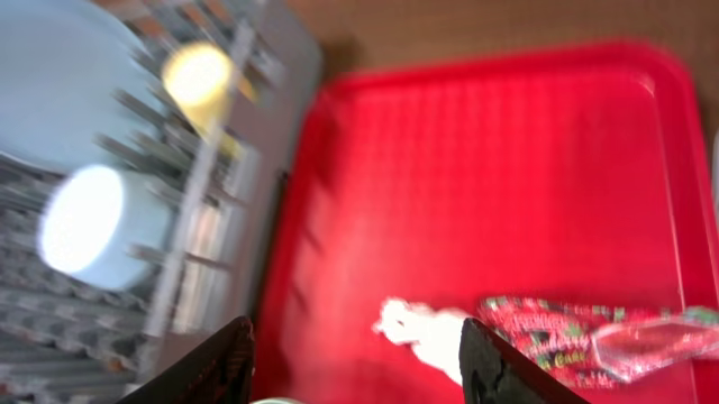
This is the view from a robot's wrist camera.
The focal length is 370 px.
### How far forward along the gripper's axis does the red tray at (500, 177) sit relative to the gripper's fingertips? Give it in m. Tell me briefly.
I'd say 0.194 m.

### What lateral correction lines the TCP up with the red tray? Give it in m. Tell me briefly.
Maybe 0.111 m to the right.

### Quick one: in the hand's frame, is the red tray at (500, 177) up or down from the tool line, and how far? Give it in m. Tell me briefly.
Go 0.030 m down.

